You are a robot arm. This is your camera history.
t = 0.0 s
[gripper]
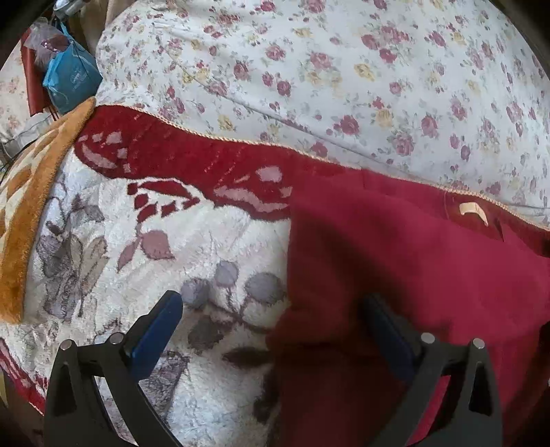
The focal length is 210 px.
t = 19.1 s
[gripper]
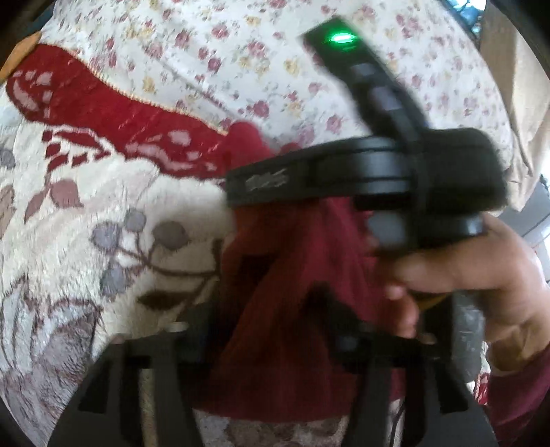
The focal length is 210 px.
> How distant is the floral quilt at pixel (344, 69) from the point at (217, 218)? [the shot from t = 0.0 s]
Straight line: 23.7 cm.
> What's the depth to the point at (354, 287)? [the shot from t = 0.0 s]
About 11.7 cm.
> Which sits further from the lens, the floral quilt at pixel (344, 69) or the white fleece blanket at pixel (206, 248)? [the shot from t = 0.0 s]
The floral quilt, it's more distant.
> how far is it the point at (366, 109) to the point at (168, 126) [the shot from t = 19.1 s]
Roughly 23.2 cm.
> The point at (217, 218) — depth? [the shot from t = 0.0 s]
Depth: 17.9 cm.
